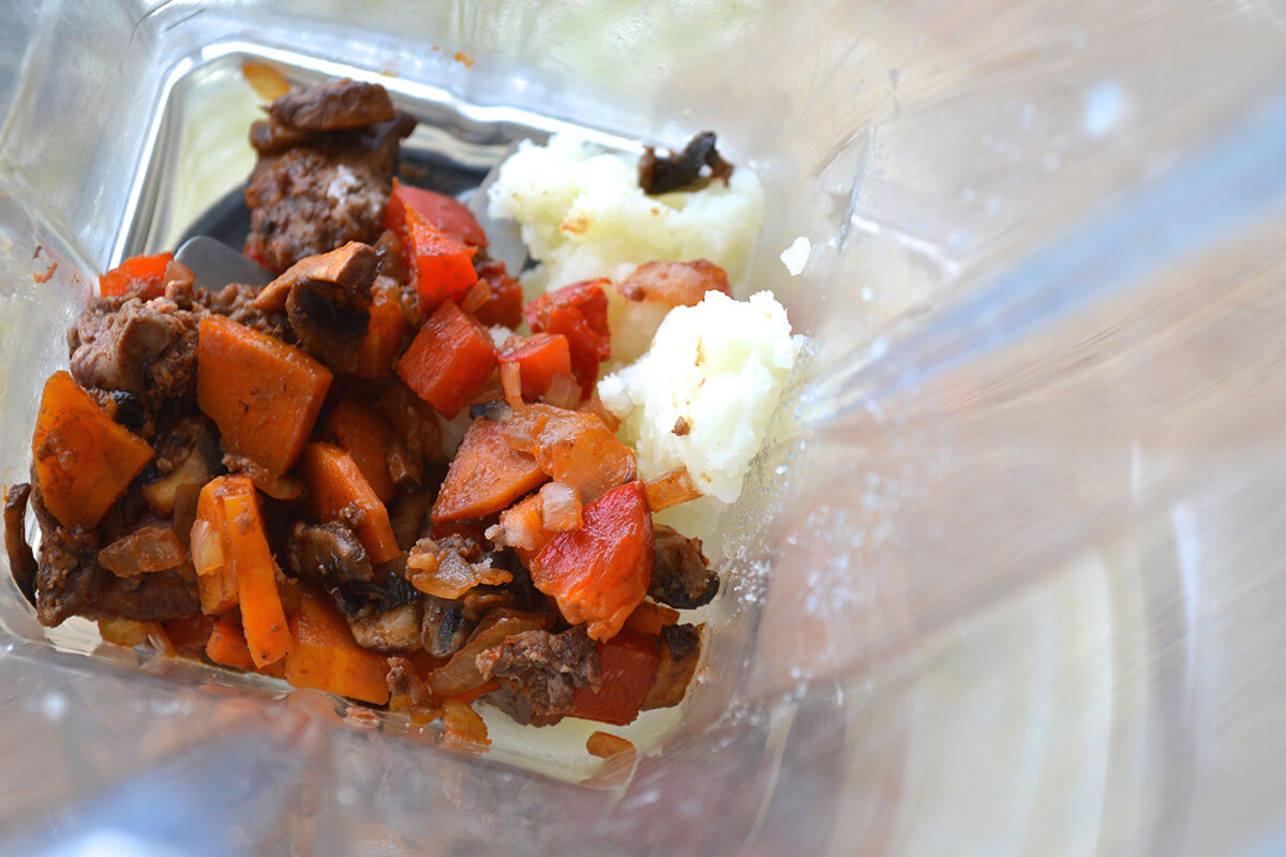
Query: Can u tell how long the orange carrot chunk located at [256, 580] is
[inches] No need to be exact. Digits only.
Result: 1
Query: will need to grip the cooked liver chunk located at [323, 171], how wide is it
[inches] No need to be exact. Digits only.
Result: 1
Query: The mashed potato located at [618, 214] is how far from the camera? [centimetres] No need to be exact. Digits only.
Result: 22
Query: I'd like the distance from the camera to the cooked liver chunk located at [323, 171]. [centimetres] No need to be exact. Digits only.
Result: 22
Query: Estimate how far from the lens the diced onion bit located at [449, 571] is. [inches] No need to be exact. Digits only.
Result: 7
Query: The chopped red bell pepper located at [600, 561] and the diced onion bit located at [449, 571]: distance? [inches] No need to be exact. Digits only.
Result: 1
